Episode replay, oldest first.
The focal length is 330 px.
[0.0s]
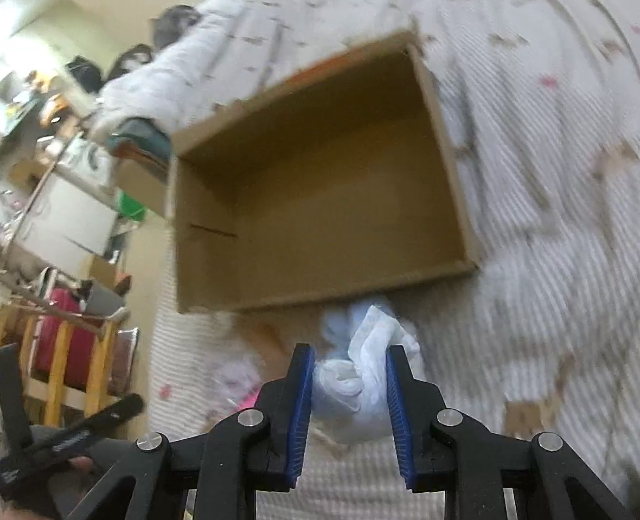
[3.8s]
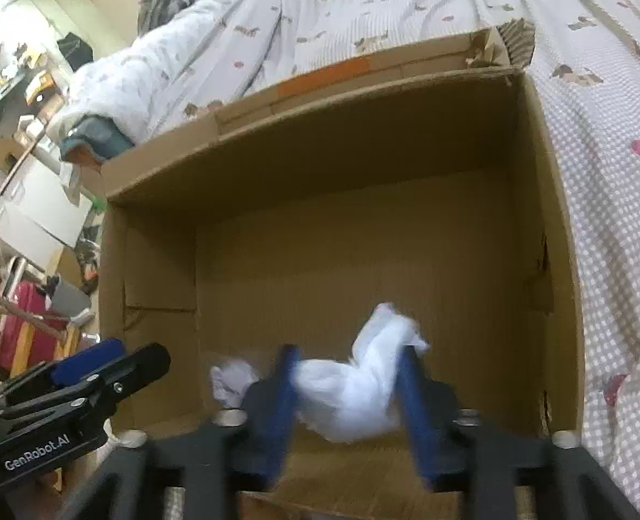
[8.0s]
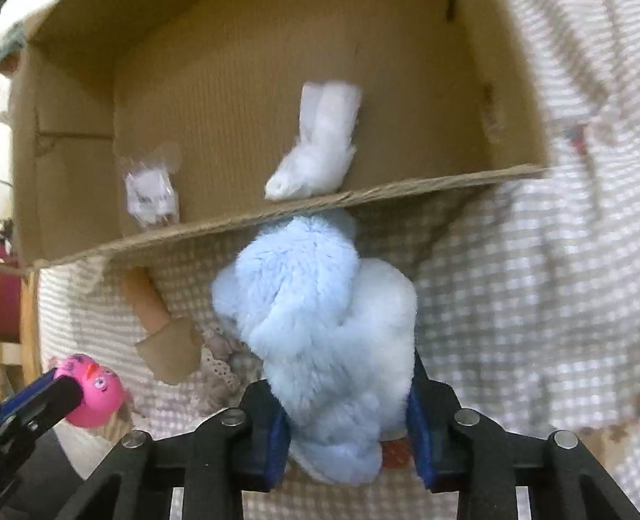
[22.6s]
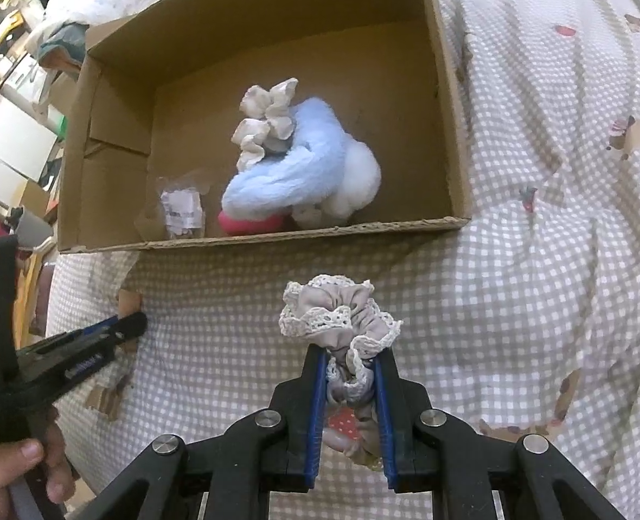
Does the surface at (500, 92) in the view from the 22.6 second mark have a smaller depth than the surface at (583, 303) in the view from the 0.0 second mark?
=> no
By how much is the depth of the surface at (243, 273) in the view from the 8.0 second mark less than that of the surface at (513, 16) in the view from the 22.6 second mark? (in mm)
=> 130 millimeters
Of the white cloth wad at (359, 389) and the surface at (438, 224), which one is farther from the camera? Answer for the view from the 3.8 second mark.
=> the surface at (438, 224)
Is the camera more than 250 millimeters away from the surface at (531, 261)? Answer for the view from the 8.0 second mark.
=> no
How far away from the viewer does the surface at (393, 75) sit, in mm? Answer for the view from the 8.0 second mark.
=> 145 millimeters
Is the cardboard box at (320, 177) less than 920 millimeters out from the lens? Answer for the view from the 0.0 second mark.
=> yes
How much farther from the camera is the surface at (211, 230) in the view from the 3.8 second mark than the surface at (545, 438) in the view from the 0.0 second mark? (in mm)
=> 242 millimeters
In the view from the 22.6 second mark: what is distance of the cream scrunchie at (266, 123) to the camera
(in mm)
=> 181 millimeters
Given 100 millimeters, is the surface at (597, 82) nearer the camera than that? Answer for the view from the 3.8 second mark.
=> no
